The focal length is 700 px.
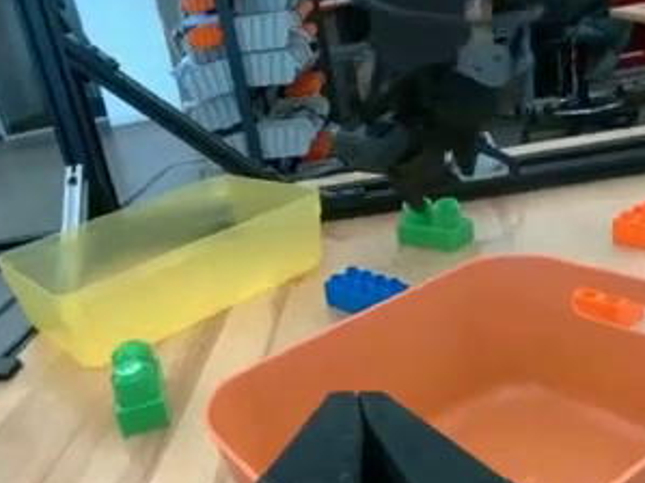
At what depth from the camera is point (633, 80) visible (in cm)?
355.8

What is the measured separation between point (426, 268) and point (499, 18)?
268.4 cm

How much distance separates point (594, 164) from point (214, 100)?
242.8 cm

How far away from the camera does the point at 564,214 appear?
63.8cm

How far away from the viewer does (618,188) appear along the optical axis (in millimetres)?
678

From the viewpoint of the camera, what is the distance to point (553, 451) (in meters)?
0.34

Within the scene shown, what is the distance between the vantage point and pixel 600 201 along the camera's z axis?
0.66 metres

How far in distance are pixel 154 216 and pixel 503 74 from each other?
37.1 cm

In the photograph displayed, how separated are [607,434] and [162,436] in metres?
0.25

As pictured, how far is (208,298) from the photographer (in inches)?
22.28

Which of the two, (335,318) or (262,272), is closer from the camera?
(335,318)

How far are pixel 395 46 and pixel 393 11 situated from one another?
0.02 m

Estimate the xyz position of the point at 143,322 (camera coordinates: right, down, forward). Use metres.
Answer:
(-0.140, 0.063, 0.533)

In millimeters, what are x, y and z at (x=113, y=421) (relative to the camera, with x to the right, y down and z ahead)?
(-138, 118, 442)

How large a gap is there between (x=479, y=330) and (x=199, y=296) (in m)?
0.25

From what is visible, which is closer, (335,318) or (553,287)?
(553,287)

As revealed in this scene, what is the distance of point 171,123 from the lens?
2.426 ft

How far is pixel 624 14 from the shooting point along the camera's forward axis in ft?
8.76

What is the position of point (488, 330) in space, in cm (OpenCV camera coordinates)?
(9.2, 5.0, 38.8)

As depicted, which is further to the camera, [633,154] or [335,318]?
[633,154]

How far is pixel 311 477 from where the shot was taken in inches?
2.83

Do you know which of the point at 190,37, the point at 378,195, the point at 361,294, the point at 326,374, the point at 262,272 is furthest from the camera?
the point at 190,37

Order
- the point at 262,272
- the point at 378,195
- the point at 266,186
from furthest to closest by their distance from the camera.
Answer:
the point at 378,195
the point at 266,186
the point at 262,272
